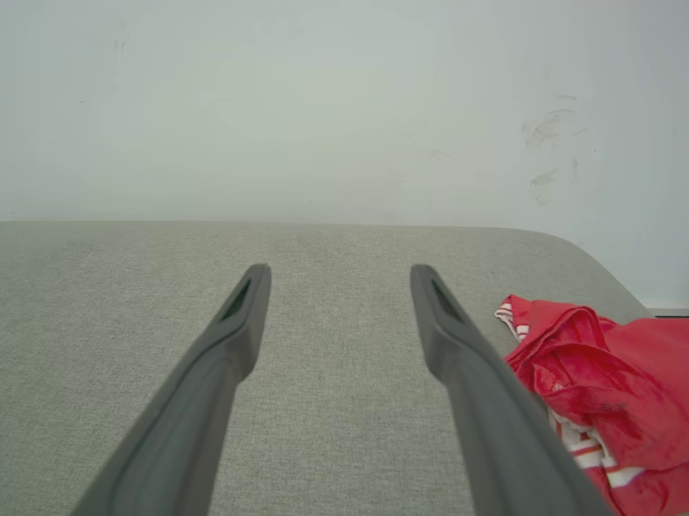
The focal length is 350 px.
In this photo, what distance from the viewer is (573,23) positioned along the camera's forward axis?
0.54 metres

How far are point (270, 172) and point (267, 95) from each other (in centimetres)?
13.7

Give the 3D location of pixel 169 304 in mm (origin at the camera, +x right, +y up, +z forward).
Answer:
(-180, -47, 353)

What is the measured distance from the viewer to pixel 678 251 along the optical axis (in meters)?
0.73

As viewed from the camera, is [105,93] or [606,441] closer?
[606,441]

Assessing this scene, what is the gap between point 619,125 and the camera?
1.999ft

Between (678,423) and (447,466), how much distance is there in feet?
0.50

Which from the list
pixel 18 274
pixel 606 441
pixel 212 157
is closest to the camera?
pixel 606 441

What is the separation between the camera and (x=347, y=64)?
0.58 meters

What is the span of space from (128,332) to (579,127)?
0.75 metres

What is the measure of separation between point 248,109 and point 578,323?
587 millimetres

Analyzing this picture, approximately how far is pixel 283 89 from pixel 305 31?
9.7cm

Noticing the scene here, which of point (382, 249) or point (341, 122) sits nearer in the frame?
point (382, 249)

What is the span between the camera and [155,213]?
727 mm

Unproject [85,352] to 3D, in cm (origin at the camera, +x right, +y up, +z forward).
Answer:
(-22.8, -8.3, 29.9)

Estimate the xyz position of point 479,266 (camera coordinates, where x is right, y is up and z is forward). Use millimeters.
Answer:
(164, -10, 429)

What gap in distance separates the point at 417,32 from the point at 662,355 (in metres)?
0.54

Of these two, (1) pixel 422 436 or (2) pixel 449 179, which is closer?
(1) pixel 422 436

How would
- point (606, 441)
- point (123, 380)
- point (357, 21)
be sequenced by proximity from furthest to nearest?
1. point (357, 21)
2. point (123, 380)
3. point (606, 441)

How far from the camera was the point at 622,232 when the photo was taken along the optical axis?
71.1 centimetres

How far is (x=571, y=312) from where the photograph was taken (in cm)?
27.2

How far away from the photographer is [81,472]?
22.0cm

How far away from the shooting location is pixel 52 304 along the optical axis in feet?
1.16
